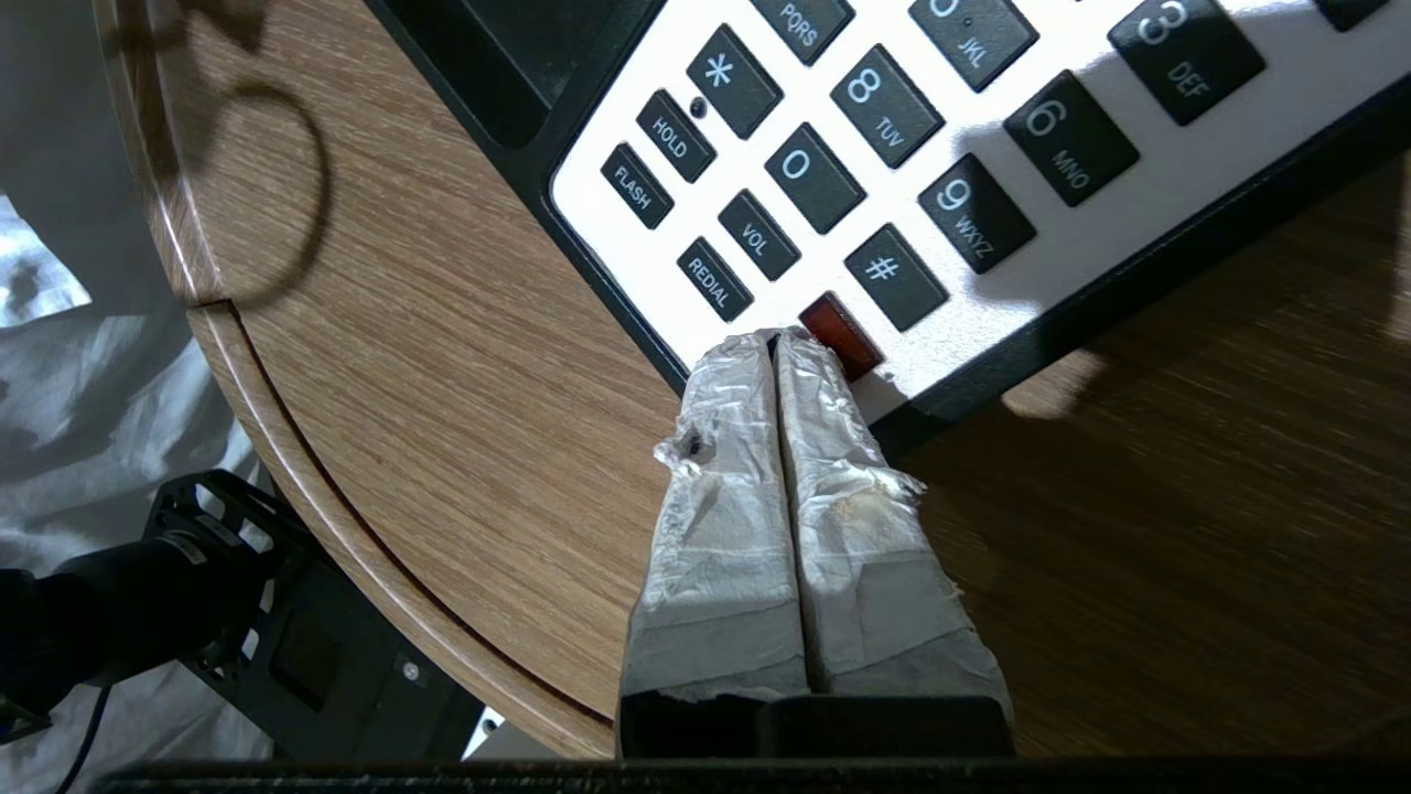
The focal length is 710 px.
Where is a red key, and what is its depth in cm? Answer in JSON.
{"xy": [840, 335], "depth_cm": 12.0}
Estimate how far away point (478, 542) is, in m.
0.225
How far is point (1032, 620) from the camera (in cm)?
15.4
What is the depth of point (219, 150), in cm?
22.9
